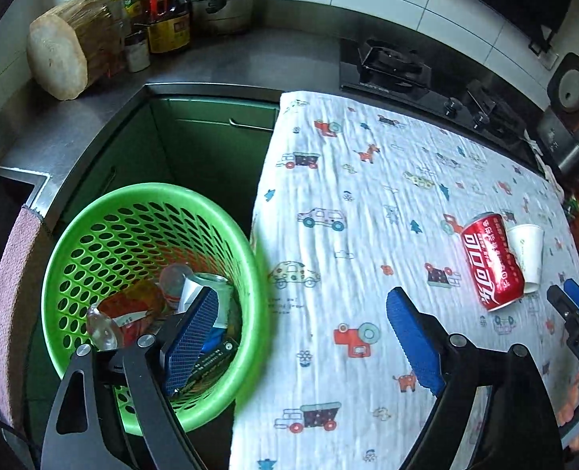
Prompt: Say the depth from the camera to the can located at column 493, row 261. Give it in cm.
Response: 19.9 cm

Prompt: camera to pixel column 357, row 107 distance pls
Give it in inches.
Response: 14.9 in

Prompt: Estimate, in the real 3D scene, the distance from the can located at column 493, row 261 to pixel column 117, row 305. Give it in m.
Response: 0.439 m

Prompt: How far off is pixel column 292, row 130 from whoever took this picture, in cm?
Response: 32.4 cm

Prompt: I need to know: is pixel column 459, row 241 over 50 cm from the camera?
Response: no

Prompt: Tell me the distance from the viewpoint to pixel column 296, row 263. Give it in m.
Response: 0.236 m

